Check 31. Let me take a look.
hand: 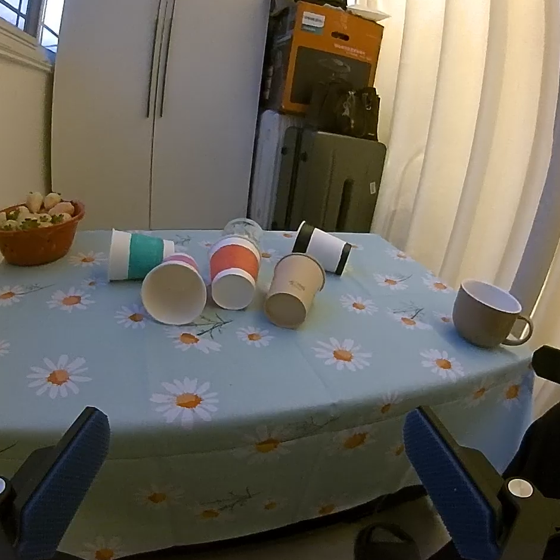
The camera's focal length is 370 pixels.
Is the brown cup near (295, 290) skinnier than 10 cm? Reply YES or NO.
YES
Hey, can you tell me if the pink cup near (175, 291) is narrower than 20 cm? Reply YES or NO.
YES
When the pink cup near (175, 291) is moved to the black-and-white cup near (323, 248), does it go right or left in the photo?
right
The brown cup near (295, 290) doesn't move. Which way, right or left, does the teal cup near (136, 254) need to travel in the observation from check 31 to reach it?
right
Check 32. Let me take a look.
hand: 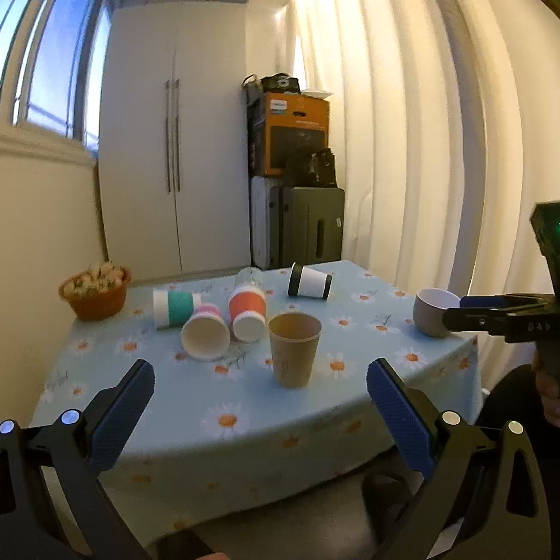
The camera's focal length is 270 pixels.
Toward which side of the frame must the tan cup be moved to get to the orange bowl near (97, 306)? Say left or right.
left
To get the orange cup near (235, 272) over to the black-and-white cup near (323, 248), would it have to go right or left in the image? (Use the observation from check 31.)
right
